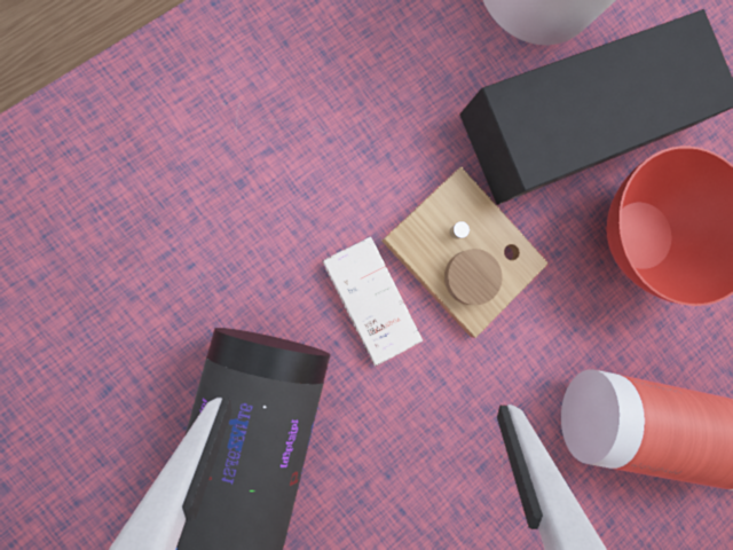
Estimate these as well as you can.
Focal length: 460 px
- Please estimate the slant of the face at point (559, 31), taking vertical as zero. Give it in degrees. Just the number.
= 1
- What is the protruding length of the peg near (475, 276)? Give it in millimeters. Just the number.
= 9
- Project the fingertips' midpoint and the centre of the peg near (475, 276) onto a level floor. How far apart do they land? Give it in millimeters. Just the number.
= 102
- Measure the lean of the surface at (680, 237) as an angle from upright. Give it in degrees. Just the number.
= 43
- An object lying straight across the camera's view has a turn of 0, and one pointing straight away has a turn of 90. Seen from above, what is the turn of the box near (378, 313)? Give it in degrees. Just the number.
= 63
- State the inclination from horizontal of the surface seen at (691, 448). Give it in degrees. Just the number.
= 8
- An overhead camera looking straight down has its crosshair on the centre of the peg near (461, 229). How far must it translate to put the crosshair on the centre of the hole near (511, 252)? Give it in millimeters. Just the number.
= 39
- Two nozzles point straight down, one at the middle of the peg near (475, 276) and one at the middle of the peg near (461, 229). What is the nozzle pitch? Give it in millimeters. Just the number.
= 31
